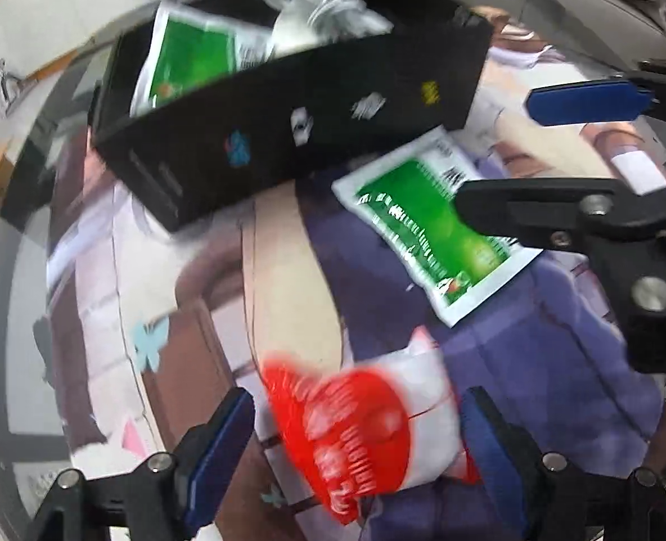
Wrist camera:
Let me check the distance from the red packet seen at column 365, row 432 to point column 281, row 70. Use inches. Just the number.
5.0
